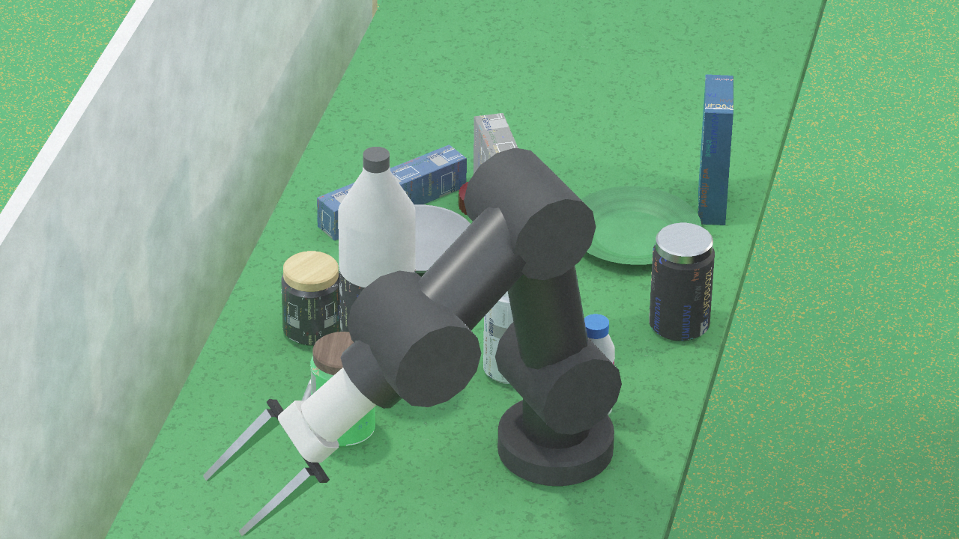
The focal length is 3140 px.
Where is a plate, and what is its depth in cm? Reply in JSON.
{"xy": [633, 221], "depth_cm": 395.9}
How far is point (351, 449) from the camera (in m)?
3.597
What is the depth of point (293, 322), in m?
3.733
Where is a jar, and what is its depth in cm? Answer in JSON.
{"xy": [682, 281], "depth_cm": 370.8}
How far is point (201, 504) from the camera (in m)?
3.516
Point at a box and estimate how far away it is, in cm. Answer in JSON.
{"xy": [715, 149], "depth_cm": 389.4}
